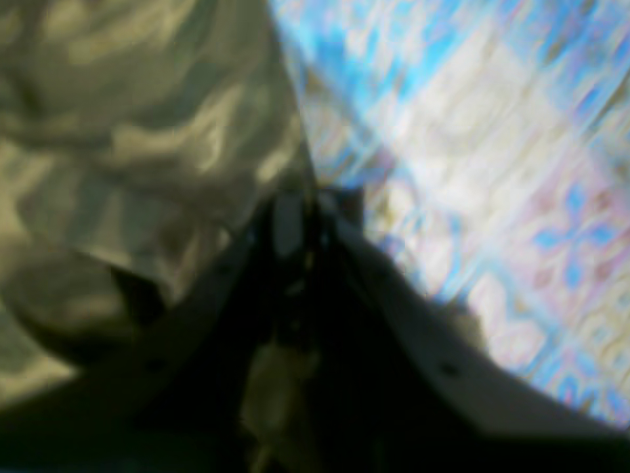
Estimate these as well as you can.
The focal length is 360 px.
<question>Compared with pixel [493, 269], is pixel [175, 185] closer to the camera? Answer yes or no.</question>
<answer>yes</answer>
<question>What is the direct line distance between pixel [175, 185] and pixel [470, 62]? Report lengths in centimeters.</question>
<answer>17.0 cm</answer>
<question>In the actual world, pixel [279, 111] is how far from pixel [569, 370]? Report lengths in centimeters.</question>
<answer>24.4 cm</answer>
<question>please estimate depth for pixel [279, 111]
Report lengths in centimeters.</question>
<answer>15.5 cm</answer>
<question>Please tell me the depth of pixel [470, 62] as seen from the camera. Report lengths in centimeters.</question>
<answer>20.1 cm</answer>
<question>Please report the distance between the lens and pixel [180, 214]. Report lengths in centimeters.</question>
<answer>14.5 cm</answer>
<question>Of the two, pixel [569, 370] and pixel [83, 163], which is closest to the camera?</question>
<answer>pixel [83, 163]</answer>
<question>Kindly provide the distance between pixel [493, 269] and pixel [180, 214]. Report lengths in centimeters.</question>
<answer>17.8 cm</answer>
